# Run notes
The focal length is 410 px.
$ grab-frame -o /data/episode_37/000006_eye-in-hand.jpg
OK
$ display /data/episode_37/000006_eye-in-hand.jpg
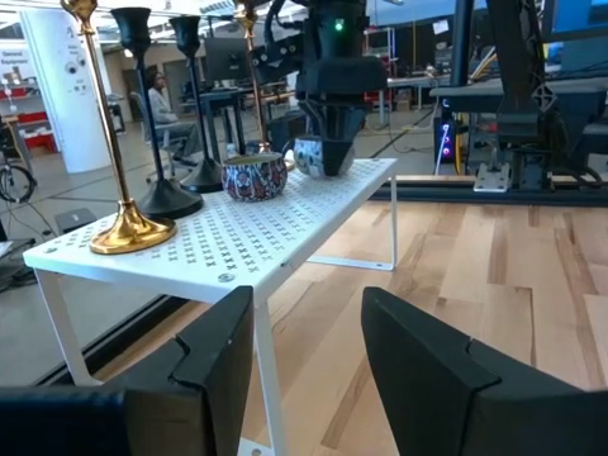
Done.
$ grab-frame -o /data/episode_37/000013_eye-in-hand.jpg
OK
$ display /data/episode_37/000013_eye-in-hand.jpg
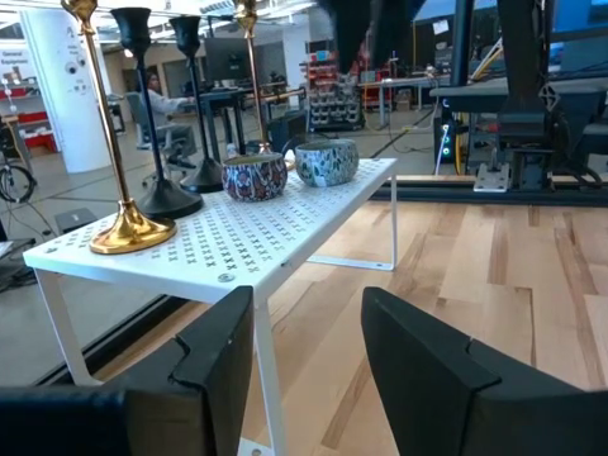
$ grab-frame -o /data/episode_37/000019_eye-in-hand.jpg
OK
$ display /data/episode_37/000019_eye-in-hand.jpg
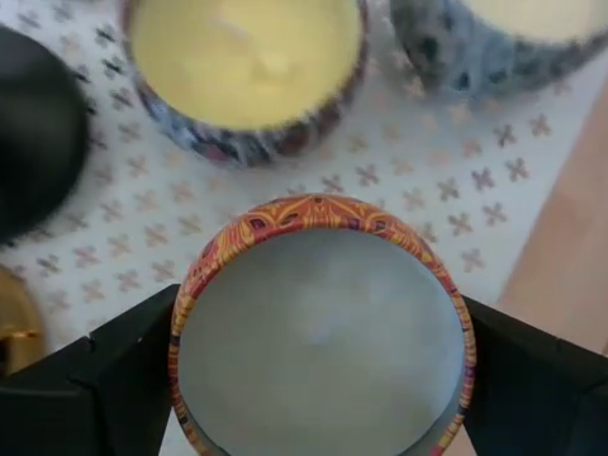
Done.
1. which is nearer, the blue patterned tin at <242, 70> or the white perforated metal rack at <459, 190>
the blue patterned tin
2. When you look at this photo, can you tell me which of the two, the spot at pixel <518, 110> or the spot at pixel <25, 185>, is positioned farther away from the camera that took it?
the spot at pixel <518, 110>
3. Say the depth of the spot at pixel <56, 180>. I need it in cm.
11 cm
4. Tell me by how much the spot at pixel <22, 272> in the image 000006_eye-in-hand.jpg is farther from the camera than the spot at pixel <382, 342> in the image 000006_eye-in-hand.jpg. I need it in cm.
233 cm
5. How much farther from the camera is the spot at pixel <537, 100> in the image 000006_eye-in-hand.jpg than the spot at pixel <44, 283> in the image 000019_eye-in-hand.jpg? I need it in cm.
53 cm
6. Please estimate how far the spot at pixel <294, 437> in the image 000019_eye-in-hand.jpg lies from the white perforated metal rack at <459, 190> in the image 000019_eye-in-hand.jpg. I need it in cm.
9 cm
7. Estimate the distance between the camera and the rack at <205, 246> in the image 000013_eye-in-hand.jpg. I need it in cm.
29 cm
